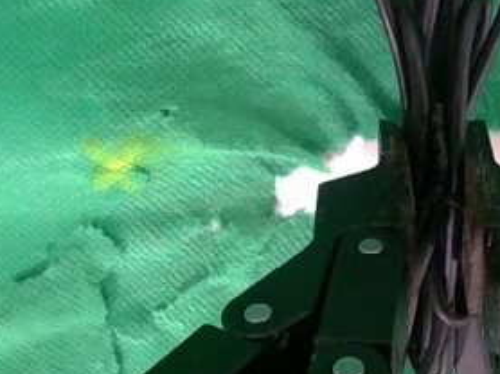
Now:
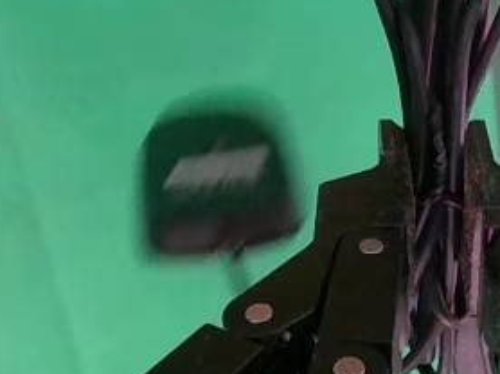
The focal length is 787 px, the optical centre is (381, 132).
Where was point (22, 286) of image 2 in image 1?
out of view
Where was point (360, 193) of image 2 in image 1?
on the gripper
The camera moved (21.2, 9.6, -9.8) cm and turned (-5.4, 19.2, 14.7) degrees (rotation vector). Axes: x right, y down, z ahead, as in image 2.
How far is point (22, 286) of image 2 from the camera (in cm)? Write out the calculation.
Same point in image 1: out of view, so can't triangulate
Estimated depth ≈ 35.5 cm
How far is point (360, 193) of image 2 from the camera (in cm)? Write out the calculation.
Same point in image 1: it moves with the camera, so can't triangulate
Estimated depth ≈ 13.2 cm
